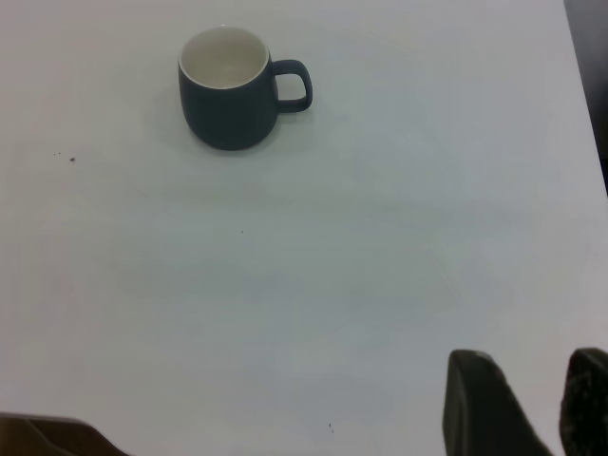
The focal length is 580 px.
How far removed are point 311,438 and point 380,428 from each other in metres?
0.053

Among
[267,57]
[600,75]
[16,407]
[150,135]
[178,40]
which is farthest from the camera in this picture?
[600,75]

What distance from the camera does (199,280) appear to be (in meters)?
0.502

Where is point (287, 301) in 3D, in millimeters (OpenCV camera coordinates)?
(-10, 59, 492)

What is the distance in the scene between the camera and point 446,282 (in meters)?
0.501

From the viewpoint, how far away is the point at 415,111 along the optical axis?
1.950 ft

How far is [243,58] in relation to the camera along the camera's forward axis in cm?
53.9

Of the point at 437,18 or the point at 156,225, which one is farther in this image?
the point at 437,18

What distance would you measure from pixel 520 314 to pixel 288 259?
201 mm

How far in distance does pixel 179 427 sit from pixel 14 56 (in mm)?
447

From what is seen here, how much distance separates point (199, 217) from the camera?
0.534 metres

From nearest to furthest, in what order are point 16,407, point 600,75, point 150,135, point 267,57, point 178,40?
1. point 16,407
2. point 267,57
3. point 150,135
4. point 178,40
5. point 600,75

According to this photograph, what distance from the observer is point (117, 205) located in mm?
539

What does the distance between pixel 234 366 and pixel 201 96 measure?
23.4 cm

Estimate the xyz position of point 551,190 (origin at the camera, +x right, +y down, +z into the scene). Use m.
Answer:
(0.237, -0.040, 0.547)

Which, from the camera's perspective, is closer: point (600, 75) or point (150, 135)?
point (150, 135)

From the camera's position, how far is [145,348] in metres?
0.472

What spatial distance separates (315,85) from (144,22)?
214mm

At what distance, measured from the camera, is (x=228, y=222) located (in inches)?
20.89

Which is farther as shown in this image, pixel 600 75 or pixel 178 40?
pixel 600 75

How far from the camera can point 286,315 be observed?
1.594ft

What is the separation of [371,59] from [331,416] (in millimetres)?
382

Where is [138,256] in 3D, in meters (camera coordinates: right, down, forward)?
(-0.142, 0.021, 0.514)
